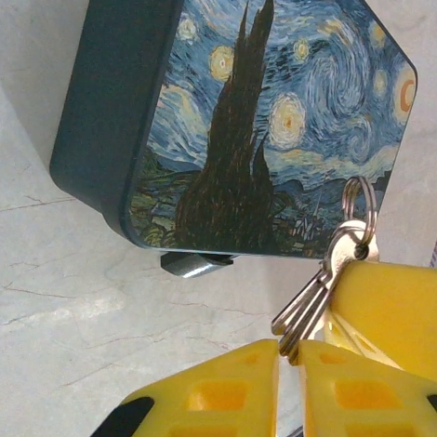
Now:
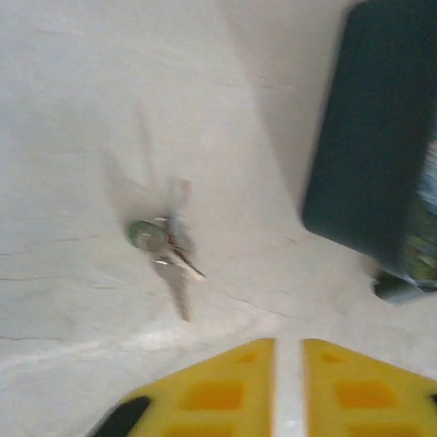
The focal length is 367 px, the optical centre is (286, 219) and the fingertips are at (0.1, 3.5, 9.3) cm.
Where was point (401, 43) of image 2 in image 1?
out of view
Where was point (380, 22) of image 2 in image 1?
out of view
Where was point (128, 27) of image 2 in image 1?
out of view
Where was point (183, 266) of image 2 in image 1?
out of view
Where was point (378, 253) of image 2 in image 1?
[111, 214]
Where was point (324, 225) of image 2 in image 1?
[69, 183]
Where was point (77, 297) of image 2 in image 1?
out of view
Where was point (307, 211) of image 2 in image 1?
[55, 167]
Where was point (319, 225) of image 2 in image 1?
[65, 183]
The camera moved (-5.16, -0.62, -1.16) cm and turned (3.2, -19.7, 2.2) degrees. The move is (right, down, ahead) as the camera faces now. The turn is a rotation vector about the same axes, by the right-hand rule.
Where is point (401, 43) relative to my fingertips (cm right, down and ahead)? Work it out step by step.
In image 1: out of view, so can't triangulate
Depth ≈ 14.6 cm
Right of the camera = (x − centre x) × depth / focal length = (401 − 286) × 14.6 / 367 = 4.6 cm
Down from the camera = (y − centre y) × depth / focal length = (43 − 219) × 14.6 / 367 = -7.0 cm
Offset = (right, down, depth) − fingertips = (4.6, -7.0, 14.6) − (0.1, 3.5, 9.3) = (4.5, -10.5, 5.3) cm
Between the fingers? no
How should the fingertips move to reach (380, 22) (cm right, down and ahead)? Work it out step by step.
In image 1: out of view, so can't triangulate
Depth ≈ 16.0 cm
Right of the camera ≈ 4.2 cm
Down from the camera ≈ -8.7 cm
Offset = (right, down, depth) − fingertips = (4.2, -8.7, 16.0) − (0.1, 3.5, 9.3) = (4.1, -12.2, 6.7) cm
Between the fingers? no
